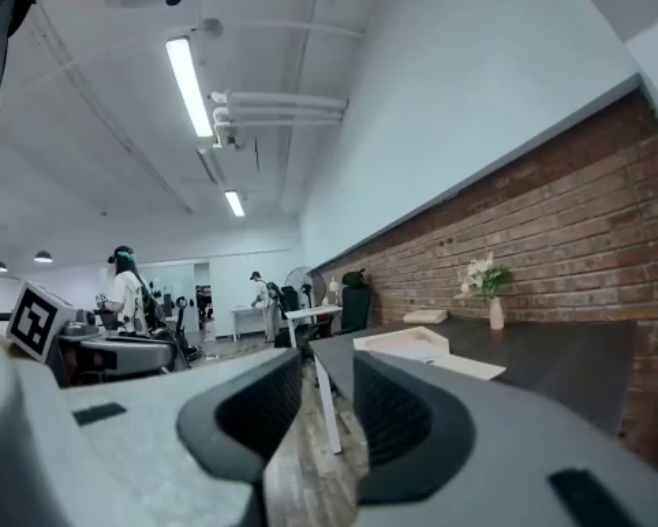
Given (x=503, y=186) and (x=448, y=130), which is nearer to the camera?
(x=503, y=186)

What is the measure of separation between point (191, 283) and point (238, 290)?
1.287 meters

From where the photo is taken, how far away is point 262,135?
2.640 meters

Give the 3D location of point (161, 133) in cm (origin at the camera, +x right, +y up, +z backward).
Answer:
(-241.4, 183.2, -217.7)

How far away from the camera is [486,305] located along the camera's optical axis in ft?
2.889

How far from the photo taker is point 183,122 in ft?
6.982

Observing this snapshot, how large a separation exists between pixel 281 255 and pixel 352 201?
11.467 ft

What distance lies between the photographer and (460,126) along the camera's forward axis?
2.379 ft

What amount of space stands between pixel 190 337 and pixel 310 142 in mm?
5167

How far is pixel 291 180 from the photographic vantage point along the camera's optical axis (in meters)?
3.752

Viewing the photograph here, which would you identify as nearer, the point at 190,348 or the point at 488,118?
the point at 488,118

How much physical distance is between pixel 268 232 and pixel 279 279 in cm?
122.1

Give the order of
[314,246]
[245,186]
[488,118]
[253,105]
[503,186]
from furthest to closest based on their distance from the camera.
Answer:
[314,246] → [245,186] → [253,105] → [503,186] → [488,118]

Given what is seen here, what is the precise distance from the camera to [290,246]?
521.8 cm

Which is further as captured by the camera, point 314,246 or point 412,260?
point 314,246

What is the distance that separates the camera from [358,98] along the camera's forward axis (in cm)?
153.2

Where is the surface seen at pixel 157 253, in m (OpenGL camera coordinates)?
(-4.444, 0.220, -4.510)

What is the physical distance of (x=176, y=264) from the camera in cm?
469.2

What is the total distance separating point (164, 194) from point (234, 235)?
1927 mm

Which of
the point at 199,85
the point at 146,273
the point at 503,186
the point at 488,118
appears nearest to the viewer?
the point at 488,118

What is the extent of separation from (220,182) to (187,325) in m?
3.927

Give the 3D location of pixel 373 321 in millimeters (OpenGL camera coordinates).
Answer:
(473, -627, -2164)

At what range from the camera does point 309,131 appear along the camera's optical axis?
2.508 metres
